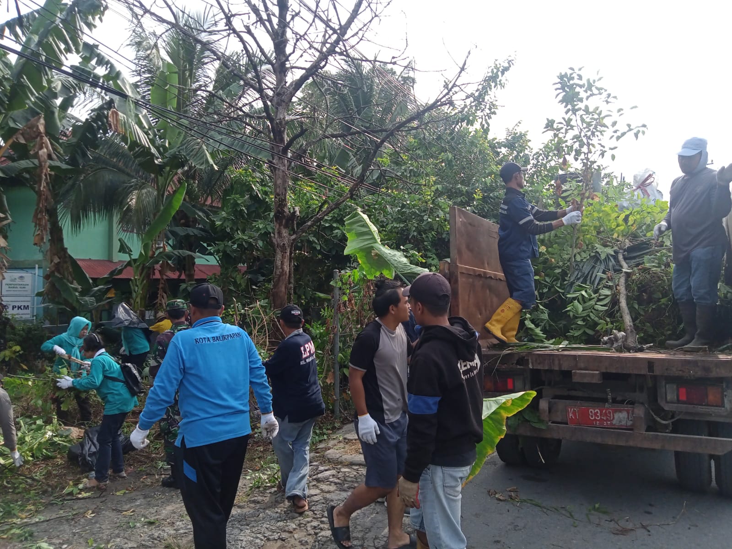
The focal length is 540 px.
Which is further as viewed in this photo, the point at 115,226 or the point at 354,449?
the point at 115,226

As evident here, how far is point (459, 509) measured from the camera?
8.61 feet

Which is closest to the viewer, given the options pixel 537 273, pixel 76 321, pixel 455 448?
pixel 455 448

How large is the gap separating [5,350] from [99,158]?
162 inches

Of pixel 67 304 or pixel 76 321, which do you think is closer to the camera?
pixel 76 321

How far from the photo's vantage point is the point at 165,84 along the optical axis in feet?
32.2

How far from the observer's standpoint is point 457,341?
100 inches

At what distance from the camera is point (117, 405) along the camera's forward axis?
198 inches

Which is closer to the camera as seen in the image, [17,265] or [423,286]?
[423,286]

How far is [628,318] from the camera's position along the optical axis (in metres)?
4.75

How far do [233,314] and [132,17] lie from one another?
412 cm

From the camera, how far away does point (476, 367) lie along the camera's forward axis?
2.76 meters

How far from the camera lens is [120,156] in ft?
36.7

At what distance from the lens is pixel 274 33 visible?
8.21 metres

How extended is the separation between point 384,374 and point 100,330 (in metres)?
8.38

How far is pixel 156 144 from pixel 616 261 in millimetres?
7560

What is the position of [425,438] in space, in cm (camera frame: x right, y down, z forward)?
(27, 74, 243)

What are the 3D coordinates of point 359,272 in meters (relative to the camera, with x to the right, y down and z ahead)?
(-0.08, -0.02, 6.98)

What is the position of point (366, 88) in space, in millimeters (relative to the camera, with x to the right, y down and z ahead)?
(14, -3882, 11227)

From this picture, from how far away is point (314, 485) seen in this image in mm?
4852

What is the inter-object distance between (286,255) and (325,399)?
2.34m

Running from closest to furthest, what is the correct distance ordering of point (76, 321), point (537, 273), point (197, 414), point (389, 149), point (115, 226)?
1. point (197, 414)
2. point (537, 273)
3. point (76, 321)
4. point (389, 149)
5. point (115, 226)

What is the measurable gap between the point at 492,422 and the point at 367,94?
33.8 feet
